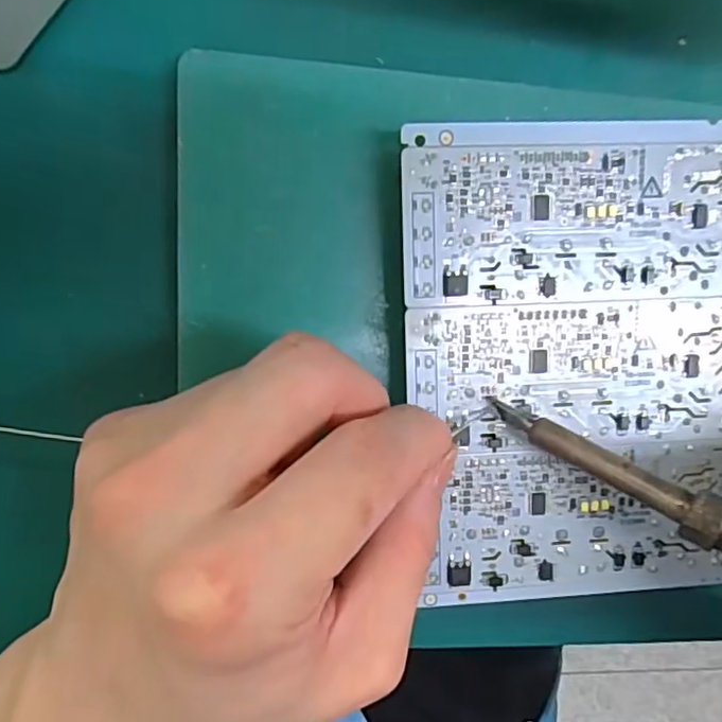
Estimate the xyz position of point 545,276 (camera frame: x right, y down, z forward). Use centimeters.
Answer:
(5.2, -2.4, 17.5)

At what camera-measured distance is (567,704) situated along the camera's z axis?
1.054 metres

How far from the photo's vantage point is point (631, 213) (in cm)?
17.5

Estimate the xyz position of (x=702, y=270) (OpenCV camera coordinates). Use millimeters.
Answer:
(98, -26, 179)

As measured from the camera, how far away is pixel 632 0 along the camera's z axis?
7.49 inches

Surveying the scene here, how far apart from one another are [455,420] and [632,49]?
0.412 ft

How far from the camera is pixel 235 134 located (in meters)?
0.175

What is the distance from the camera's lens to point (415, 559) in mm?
151

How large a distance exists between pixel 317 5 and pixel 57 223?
97mm

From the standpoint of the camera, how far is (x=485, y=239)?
0.173m

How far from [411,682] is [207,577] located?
0.296 meters

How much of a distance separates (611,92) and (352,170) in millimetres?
84

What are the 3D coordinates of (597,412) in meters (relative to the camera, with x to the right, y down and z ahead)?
(0.069, 0.015, 0.181)

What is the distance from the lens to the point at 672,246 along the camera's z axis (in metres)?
0.177

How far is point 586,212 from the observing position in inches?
6.86

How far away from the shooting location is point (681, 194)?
17.5 centimetres

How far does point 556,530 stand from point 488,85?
0.131 m

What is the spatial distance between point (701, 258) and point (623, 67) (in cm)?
6.4
